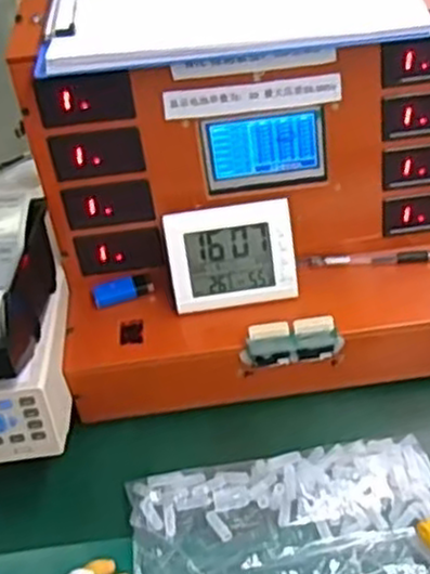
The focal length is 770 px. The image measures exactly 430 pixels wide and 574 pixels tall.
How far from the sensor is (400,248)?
73.7cm

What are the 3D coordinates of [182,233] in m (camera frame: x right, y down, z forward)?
(-0.028, -0.048, 0.684)

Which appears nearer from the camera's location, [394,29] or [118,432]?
[394,29]

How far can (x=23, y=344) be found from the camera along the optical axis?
25.07 inches

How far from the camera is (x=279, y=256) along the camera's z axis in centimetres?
69.2

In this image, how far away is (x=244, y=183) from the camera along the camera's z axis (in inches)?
28.07

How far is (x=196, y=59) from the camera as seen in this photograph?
63.6 cm

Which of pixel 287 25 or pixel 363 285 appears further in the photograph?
pixel 363 285

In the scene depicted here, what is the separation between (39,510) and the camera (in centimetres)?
71.2

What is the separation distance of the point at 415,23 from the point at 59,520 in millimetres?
526

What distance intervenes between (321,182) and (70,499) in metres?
0.37

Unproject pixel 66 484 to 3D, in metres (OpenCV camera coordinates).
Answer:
(-0.134, 0.180, 0.723)

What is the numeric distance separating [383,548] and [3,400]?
1.062 ft

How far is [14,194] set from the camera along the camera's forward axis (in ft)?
2.31

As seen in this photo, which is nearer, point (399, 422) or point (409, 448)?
point (409, 448)

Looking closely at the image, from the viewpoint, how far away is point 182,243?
687 millimetres

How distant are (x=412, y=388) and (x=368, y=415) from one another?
0.05 metres

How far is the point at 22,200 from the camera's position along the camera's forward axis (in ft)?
2.30

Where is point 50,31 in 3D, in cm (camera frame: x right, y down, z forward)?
(-13.3, -20.8, 63.4)

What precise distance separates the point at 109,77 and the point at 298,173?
18.9cm

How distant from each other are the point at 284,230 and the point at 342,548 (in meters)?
0.27
